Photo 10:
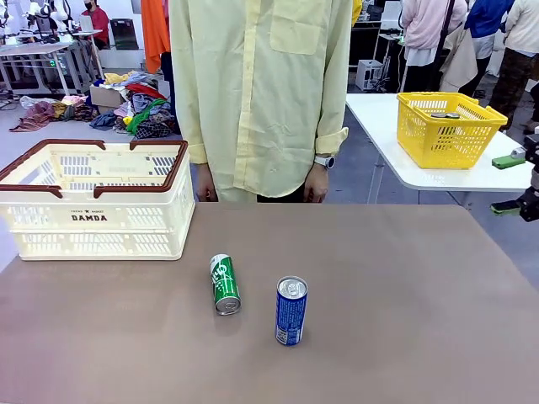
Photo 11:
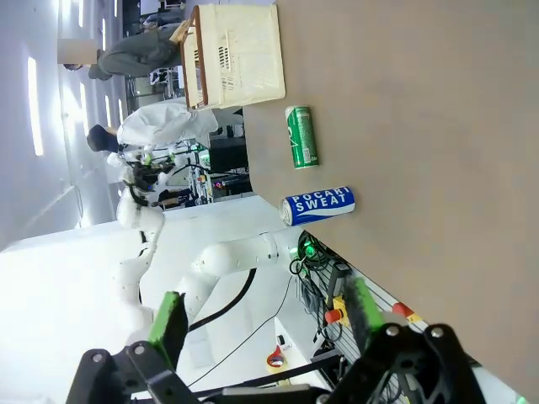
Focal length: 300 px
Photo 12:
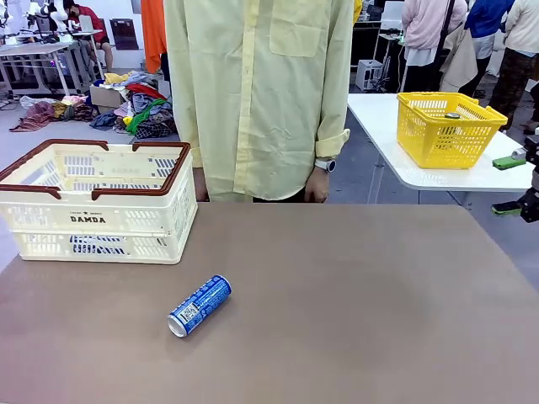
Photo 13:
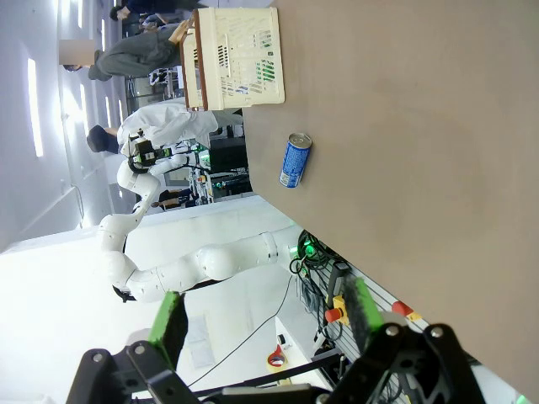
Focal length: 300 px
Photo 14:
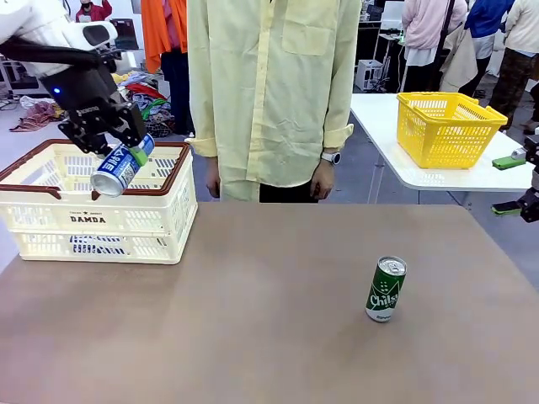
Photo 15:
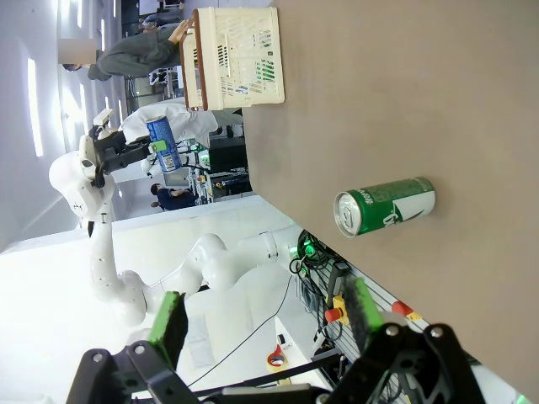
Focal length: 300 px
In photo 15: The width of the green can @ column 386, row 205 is 4.8 cm.
